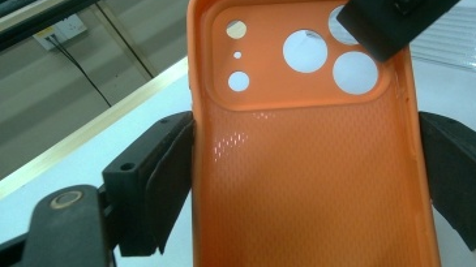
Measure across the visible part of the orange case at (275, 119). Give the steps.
Actual span: about 6.8 cm
Edges: (195, 122), (416, 116)
Apparent span = sqrt((416 - 195)^2 + (122 - 116)^2) = 221 px
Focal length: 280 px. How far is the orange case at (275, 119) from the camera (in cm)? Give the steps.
Depth = focal length * actual span / apparent span = 280 * 6.8 / 221 = 8.6 cm
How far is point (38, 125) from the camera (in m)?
1.202
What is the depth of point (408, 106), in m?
0.088
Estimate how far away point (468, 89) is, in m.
0.215
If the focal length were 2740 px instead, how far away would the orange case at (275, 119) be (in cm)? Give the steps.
Depth = focal length * actual span / apparent span = 2740 * 6.8 / 221 = 84.3 cm
